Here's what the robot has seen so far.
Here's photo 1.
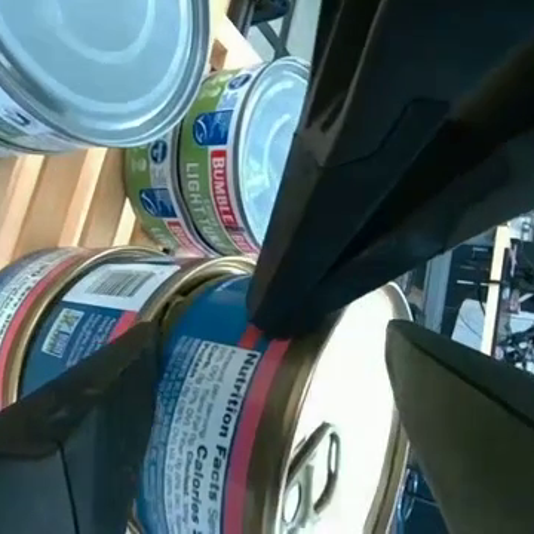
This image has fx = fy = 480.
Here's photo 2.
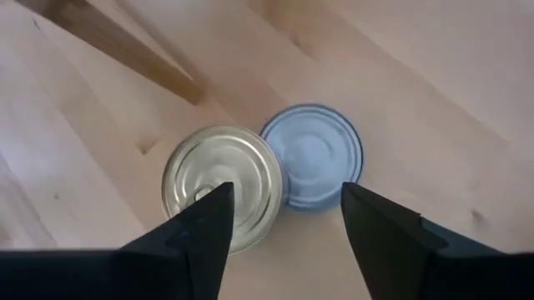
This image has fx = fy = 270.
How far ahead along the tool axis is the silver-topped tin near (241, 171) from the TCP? Around 2.6 inches
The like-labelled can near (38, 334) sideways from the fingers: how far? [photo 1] 2.4 inches to the left
